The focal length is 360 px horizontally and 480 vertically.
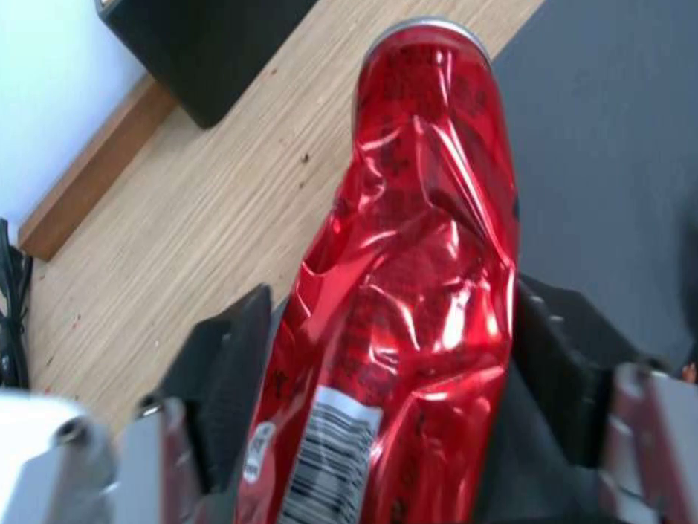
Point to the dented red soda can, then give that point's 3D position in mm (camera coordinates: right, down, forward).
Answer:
[407, 293], at (18, 7, 112)

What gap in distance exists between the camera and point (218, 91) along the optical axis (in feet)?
0.853

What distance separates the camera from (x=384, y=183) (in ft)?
0.416

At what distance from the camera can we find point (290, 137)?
0.761 feet

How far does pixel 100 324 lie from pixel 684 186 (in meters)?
0.326

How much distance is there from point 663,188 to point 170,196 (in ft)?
0.928

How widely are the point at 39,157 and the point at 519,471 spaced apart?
339 mm

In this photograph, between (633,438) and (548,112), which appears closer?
(633,438)

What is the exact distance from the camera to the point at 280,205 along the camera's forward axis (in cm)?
21.5

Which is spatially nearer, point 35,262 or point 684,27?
point 684,27

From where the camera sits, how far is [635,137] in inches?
5.56

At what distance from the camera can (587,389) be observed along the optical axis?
86 millimetres

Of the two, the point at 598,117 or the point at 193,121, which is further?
the point at 193,121

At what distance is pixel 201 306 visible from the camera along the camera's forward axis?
0.706 feet

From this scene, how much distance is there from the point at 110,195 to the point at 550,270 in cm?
32.5

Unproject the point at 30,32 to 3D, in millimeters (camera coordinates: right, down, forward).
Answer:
(-200, -108, 226)

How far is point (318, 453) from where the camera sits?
0.325ft

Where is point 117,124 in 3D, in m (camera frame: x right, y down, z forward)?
(-0.180, -0.080, 0.280)
